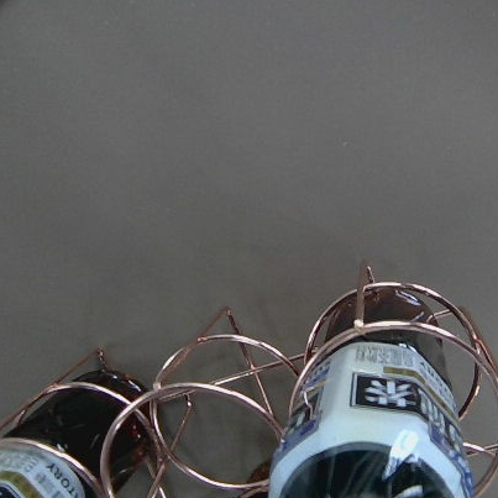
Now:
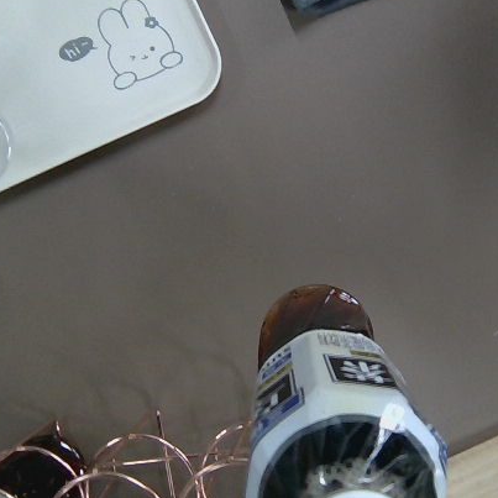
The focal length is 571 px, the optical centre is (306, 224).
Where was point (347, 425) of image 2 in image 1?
moved
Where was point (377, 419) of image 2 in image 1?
moved
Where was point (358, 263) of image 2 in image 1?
[419, 22]
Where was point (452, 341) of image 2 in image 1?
out of view
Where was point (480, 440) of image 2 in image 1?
out of view
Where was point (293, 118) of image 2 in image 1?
out of view
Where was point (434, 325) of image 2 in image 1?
out of view
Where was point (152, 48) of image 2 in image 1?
out of view
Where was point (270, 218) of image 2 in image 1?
out of view
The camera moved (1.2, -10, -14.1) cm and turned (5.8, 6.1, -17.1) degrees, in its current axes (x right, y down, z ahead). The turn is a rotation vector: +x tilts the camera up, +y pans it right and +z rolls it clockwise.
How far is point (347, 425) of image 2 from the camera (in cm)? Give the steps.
In image 1: it moved, so can't triangulate
Estimated depth ≈ 17.7 cm
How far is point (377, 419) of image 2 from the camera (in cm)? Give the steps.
In image 1: it moved, so can't triangulate
Estimated depth ≈ 17.9 cm
